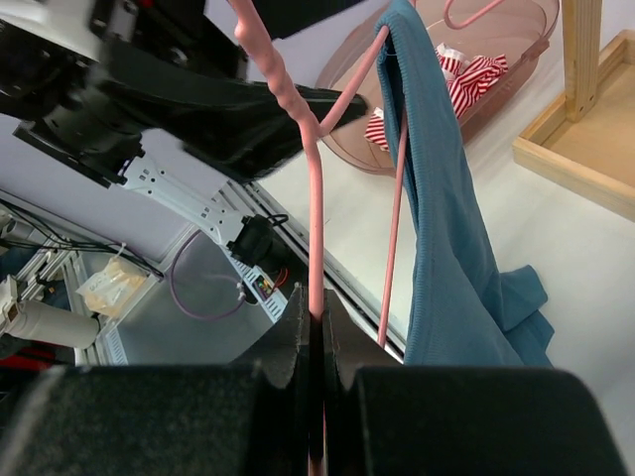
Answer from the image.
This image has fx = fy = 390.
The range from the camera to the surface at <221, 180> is 96.9 centimetres.
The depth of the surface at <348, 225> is 73.6 centimetres.
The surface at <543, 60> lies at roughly 67.8 centimetres from the camera.
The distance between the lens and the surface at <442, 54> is 66.0 centimetres.
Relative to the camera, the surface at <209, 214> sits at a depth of 62.5 centimetres.
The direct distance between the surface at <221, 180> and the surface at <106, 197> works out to 26.3 centimetres.
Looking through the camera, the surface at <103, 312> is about 94.5 centimetres away.
